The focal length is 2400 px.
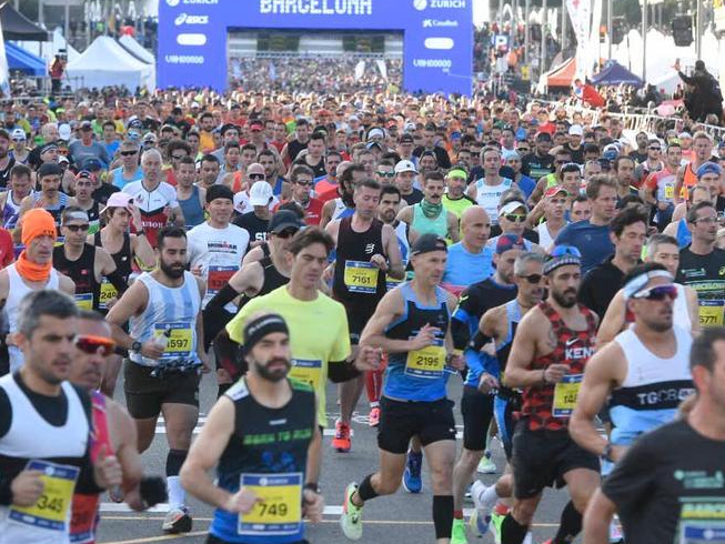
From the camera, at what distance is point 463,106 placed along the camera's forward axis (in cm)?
5234

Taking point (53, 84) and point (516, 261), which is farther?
point (53, 84)

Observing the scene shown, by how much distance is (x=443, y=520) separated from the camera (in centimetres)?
1127

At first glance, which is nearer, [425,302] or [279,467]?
[279,467]

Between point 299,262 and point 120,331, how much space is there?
1.79 meters

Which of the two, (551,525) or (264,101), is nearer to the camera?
(551,525)

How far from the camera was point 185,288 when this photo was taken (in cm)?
1283

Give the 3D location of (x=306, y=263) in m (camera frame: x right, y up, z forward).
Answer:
(-0.25, 0.04, 10.73)

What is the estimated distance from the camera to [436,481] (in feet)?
37.0

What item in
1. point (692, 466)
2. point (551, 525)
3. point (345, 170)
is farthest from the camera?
point (345, 170)

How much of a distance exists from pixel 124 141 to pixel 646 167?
5.45 metres

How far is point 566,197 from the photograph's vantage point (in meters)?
18.5

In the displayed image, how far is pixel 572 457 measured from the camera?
34.2ft

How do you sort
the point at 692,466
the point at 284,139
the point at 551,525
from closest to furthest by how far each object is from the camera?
1. the point at 692,466
2. the point at 551,525
3. the point at 284,139

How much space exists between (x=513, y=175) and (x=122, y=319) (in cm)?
1233

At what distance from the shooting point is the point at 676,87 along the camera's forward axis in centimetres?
5743

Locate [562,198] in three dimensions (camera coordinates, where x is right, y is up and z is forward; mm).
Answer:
(1532, 566, 18396)

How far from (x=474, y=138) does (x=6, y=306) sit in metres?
18.9

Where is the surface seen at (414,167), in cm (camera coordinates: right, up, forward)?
(48, 97, 2212)

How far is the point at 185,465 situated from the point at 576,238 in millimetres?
7383

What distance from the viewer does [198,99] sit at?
5676 cm

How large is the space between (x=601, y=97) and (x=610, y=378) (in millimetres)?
45147

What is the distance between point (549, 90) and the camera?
79776 mm
